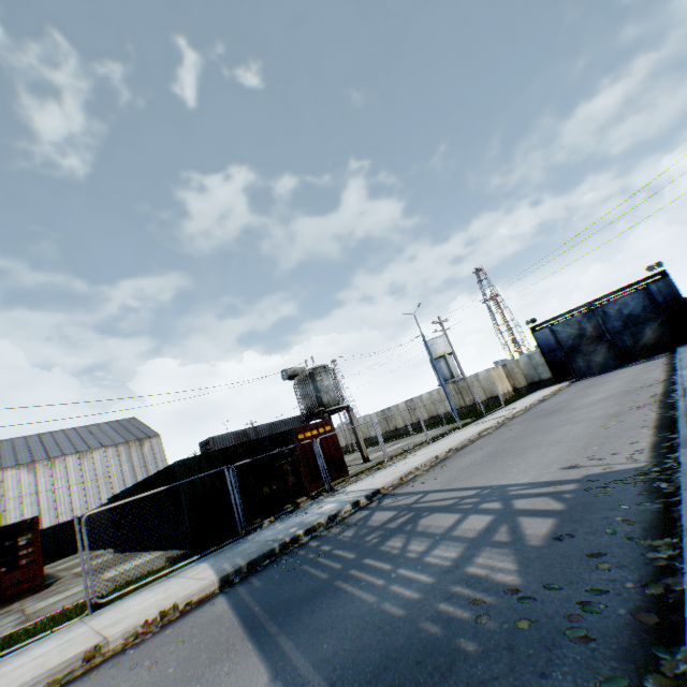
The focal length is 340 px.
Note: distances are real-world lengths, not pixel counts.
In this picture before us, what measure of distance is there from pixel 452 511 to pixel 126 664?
5.80 m

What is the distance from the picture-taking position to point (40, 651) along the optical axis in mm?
6395

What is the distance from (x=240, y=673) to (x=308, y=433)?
13.0 metres

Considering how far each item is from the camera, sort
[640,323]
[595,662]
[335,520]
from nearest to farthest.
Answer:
[595,662] → [335,520] → [640,323]

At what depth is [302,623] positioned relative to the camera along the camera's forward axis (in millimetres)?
4449

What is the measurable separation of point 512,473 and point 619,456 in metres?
2.15

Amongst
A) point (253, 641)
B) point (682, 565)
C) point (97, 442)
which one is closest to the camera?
point (682, 565)

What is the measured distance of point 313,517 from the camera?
9.86 meters

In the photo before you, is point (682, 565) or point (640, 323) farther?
point (640, 323)

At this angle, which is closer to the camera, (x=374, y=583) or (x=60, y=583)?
(x=374, y=583)

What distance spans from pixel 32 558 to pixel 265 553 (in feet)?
45.2

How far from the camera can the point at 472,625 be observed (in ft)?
10.7

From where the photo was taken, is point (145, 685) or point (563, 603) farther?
point (145, 685)

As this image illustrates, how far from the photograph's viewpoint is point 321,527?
360 inches

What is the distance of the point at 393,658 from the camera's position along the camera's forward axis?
319 cm

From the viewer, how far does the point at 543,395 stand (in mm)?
25203

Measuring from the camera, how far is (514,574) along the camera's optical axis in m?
3.86

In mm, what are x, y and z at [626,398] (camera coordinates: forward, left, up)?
(12805, -10544, -2061)

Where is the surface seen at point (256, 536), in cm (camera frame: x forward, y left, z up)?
(1016, 259, -570)

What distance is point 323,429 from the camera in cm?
1753

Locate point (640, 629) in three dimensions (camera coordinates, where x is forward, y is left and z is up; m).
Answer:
(2.57, -2.22, -2.14)

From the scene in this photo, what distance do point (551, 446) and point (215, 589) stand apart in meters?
8.96

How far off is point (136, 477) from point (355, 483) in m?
46.7
